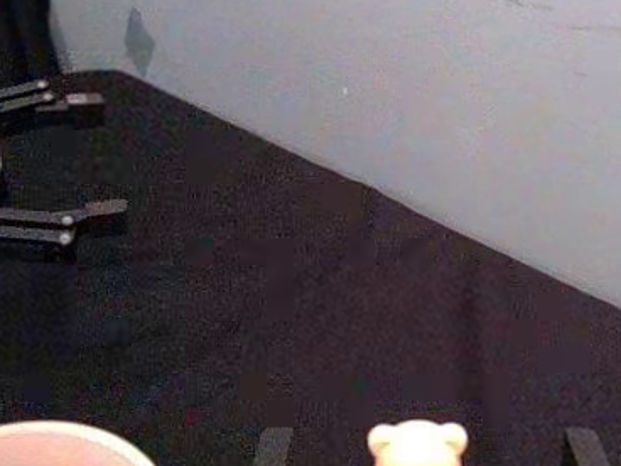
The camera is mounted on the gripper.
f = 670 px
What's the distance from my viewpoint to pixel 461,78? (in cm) I'd estimate 45.2 cm.
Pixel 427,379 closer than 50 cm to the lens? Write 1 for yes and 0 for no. 1
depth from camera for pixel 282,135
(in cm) The depth is 64.1 cm.
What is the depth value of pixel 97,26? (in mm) Estimated at 849 mm.
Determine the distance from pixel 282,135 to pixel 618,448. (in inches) ~16.6 in
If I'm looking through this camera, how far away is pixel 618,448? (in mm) Looks like 320 mm.
